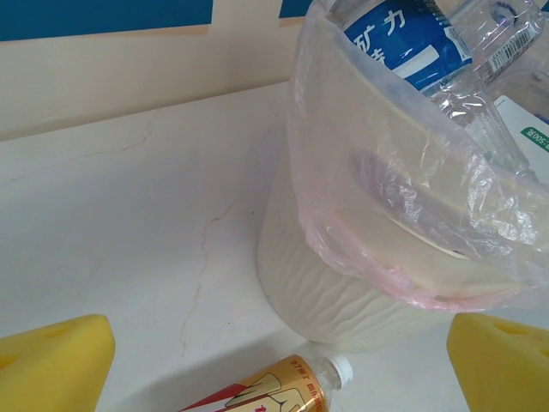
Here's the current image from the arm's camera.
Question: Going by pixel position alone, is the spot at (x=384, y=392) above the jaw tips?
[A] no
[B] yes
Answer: A

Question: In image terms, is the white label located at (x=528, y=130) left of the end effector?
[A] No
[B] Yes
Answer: A

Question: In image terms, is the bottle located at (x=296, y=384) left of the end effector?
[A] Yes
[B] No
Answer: B

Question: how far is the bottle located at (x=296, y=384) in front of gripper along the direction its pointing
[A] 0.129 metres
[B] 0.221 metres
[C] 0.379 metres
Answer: A

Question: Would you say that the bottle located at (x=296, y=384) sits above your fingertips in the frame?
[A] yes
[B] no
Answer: B

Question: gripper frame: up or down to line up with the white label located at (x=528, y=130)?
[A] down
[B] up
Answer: B

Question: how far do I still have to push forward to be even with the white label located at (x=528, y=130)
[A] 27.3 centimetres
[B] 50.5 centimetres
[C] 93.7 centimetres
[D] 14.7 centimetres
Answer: D

